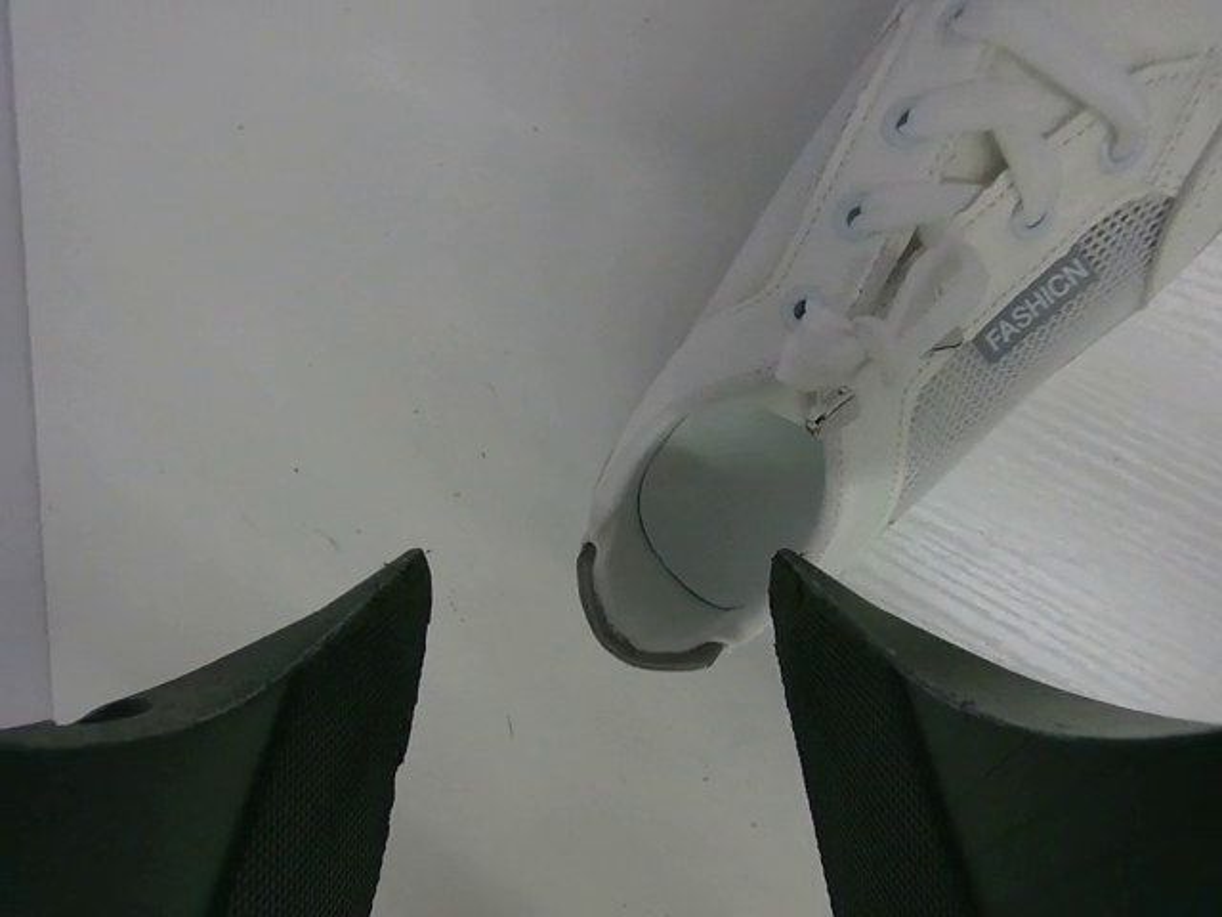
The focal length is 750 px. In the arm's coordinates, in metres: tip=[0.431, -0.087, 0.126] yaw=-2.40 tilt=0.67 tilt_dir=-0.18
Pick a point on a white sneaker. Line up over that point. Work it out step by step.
White sneaker: pixel (1007, 182)
Spot straight below the gripper: (736, 429)
Offset right in the image ~ 0.063 m
Offset up in the image ~ 0.072 m
Image right, in the arm's axes = (cos(yaw), sin(yaw)) = (cos(-2.40), sin(-2.40)) = (-0.737, -0.675)
Image up, in the arm's axes = (-sin(yaw), cos(yaw)) = (0.675, -0.737)
Move = offset right * image right + offset up * image up = 0.063 * (-0.737, -0.675) + 0.072 * (0.675, -0.737) = (0.002, -0.096) m
Target = tip + move = (0.431, -0.087) + (0.002, -0.096) = (0.433, -0.183) m
Length of the move = sqrt(0.002**2 + (-0.096)**2) = 0.096 m
Lined up already (within 0.02 m)? 0.096 >= 0.02, so no
